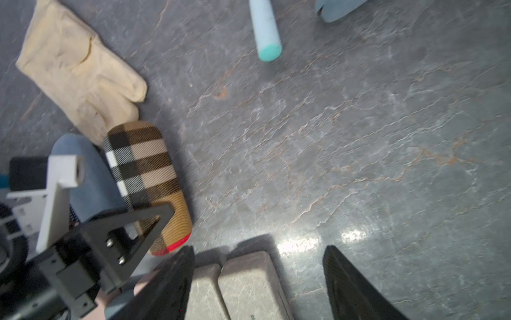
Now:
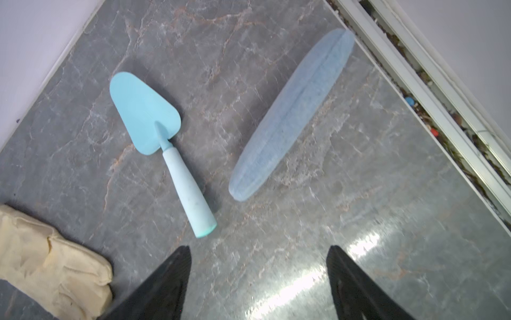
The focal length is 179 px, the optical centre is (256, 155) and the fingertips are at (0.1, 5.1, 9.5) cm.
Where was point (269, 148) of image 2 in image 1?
out of view
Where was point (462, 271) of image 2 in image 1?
out of view
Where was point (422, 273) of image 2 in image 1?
[474, 164]
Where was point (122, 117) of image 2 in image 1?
out of view
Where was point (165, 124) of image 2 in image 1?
out of view
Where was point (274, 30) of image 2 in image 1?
out of view
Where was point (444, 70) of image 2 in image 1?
out of view
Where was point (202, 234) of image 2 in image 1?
[267, 54]
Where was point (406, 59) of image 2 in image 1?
out of view
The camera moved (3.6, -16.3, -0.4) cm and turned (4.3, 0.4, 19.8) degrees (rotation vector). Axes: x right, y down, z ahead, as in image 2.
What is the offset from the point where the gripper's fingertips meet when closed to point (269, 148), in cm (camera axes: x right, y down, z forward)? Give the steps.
Same point in image 1: out of view, so can't triangulate
Depth by eye ≈ 14.5 cm
Right of the camera = (x − centre x) × depth ÷ focal length = (269 − 256) × 14.5 ÷ 179 = 1.1 cm
Down from the camera = (y − centre y) × depth ÷ focal length = (148 − 155) × 14.5 ÷ 179 = -0.6 cm
From the fingertips = (right, down, depth) − fingertips = (1.1, -0.6, 14.5) − (0.1, 5.1, 9.5) = (1.0, -5.7, 5.0) cm
Between the fingers? no
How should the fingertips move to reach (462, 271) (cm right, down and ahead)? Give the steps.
Same point in image 1: out of view, so can't triangulate
Depth by eye ≈ 17.5 cm
Right of the camera ≈ 20.2 cm
Down from the camera ≈ 10.6 cm
From the fingertips = (right, down, depth) − fingertips = (20.2, 10.6, 17.5) − (0.1, 5.1, 9.5) = (20.1, 5.5, 8.0) cm
Between the fingers? no
